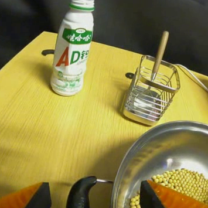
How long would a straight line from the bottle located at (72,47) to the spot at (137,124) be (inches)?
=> roughly 7 in
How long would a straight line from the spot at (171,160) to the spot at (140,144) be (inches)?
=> roughly 4 in
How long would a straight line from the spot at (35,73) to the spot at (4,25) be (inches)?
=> roughly 14 in
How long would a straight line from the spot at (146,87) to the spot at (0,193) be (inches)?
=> roughly 11 in
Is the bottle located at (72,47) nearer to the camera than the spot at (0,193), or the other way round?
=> It's the spot at (0,193).
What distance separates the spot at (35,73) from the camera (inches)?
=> Around 15 in.
